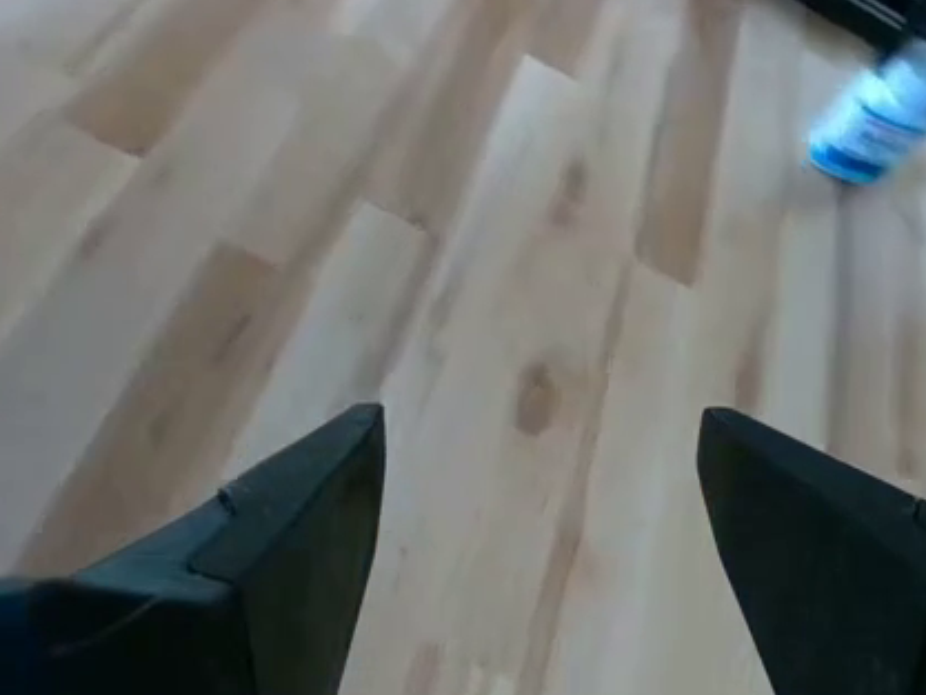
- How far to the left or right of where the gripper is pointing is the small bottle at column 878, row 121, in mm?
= right 228
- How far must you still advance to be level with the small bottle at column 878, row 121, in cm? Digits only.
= 36.1
